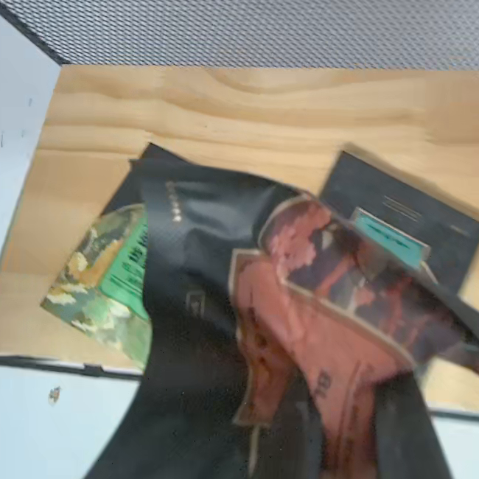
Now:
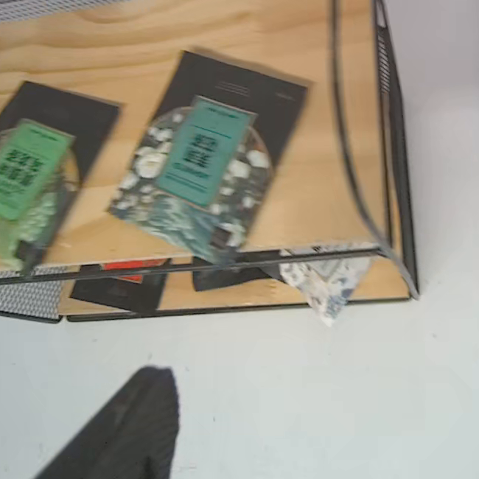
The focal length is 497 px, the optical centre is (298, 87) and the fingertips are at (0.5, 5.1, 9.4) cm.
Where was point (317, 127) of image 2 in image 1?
out of view
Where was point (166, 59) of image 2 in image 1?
[318, 152]
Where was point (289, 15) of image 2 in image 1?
[461, 128]
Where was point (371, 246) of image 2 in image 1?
out of view
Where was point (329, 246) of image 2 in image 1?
out of view
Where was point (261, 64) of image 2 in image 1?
[432, 184]
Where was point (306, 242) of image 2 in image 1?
out of view
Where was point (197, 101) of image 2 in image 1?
[358, 215]
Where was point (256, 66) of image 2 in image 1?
[426, 186]
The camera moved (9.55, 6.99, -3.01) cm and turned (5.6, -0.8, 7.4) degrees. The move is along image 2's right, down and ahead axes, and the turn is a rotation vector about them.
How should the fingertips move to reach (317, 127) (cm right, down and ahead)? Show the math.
Match in image 1: out of view, so can't triangulate
Depth ~ 24.6 cm
Right of the camera = (x - centre x) * depth / focal length = (317 - 298) * 24.6 / 497 = 0.9 cm
Down from the camera = (y - centre y) * depth / focal length = (127 - 87) * 24.6 / 497 = 2.0 cm
Offset = (right, down, depth) - fingertips = (0.9, 2.0, 24.6) - (0.5, 5.1, 9.4) = (0.4, -3.1, 15.2) cm
If I closed now, would that point be between the fingertips? no
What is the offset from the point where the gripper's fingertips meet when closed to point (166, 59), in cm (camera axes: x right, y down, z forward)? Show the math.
Match in image 1: (318, 152)
Lens distortion: small
Corrected for the turn = (318, 152) rotated by (-5.6, 0.8, -7.4) degrees = (337, 198)
Parallax in x = 337 - 166 = 171 px
Pixels from centre = 337 - 298 = 39 px
Depth = (focal length * move right - pixels from centre * move ahead) / parallax = (497 * 9.55 - 39 * (-3.01)) / 171 = (4746.35 - (-117.39)) / 171 = 4863.74 / 171 = 28.4 cm
Right of the camera = (x - centre x) * depth / focal length = (166 - 298) * 28.4 / 497 = -7.5 cm
Down from the camera = (y - centre y) * depth / focal length = (59 - 87) * 28.4 / 497 = -1.6 cm
Offset = (right, down, depth) - fingertips = (-7.5, -1.6, 28.4) - (0.5, 5.1, 9.4) = (-8.0, -6.7, 19.0) cm
If I closed now, would that point be between the fingertips? no
